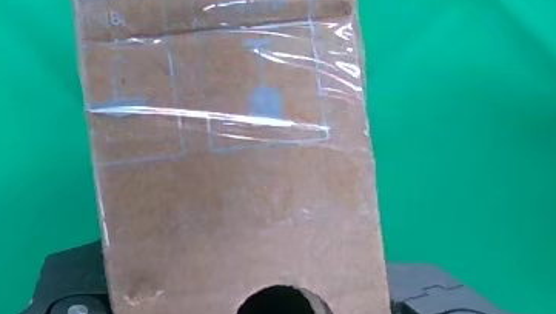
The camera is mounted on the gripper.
Of pixel column 8, row 119 and pixel column 387, row 130, is the latter farther from the camera?
=> Yes.
distance from camera to pixel column 493, row 54 in cm? Tell me briefly.
=> That's 49.6 centimetres.
What's the camera depth reading for pixel column 10, row 170 in cm? Tell me briefly.
=> Estimated at 39.3 centimetres.
Estimate the camera's range to pixel column 0, row 265. Use cm. Tell me briefly.
=> About 38.6 centimetres.
